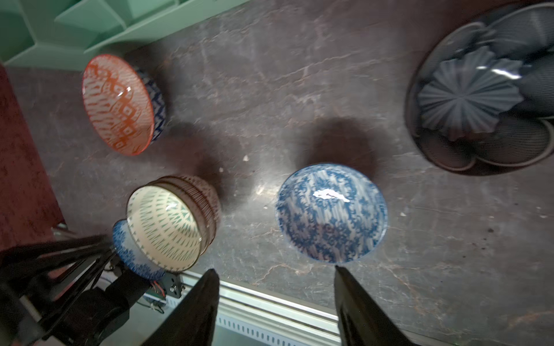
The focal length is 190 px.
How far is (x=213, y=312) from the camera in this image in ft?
0.29

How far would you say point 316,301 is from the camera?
0.33 m

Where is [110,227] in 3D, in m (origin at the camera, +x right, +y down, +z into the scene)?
(-0.369, 0.123, 0.438)

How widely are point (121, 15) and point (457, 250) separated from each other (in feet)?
1.57

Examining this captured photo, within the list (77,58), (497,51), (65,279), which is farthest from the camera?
(77,58)

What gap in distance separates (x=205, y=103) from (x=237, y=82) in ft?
0.19

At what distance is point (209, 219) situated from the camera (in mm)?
249

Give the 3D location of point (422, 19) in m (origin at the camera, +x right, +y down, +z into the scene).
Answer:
(0.142, -0.132, 0.184)

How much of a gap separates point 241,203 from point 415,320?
1.009 ft

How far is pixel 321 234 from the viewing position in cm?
25.7

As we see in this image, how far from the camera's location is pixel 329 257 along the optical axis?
0.23 meters

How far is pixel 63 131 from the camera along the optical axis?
1.261 ft

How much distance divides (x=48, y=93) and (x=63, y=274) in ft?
1.10

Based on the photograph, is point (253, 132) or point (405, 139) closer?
point (405, 139)

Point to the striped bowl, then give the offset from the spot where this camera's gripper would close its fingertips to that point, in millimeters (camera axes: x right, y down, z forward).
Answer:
(204,194), offset (-91, -21, 157)

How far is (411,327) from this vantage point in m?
0.29

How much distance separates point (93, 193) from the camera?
41.7cm

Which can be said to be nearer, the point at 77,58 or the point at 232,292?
the point at 77,58
